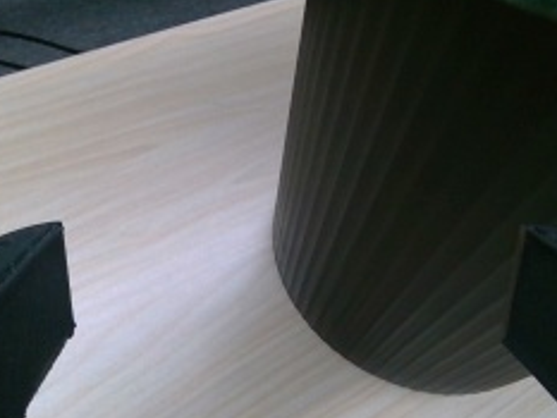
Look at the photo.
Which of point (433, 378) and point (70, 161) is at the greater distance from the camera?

point (70, 161)

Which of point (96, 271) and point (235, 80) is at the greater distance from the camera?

point (235, 80)

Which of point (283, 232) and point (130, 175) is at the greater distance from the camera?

point (130, 175)

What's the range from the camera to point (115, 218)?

13.1 inches

